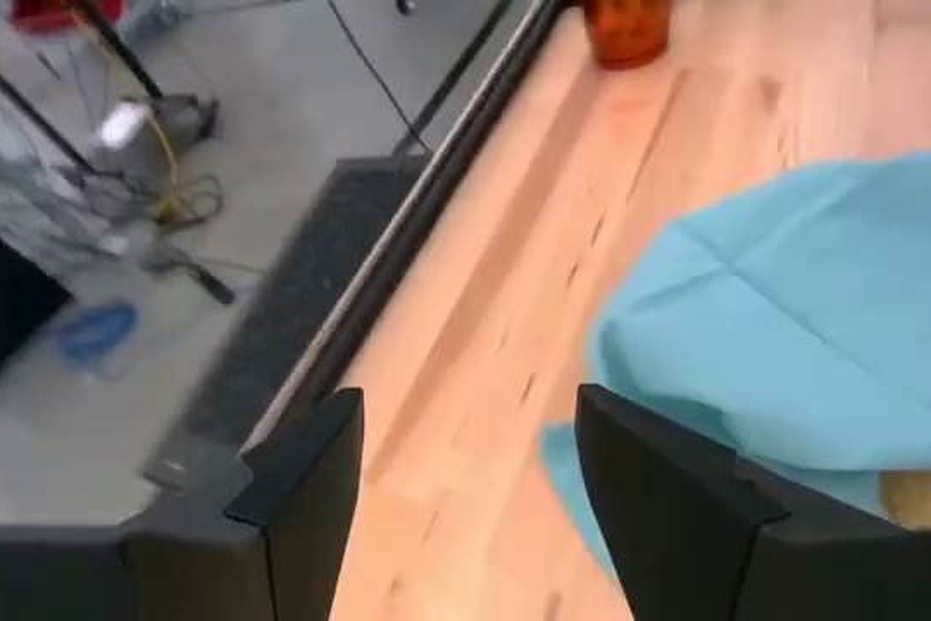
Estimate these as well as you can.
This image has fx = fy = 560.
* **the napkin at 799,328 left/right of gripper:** right
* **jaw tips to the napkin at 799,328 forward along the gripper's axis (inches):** 6
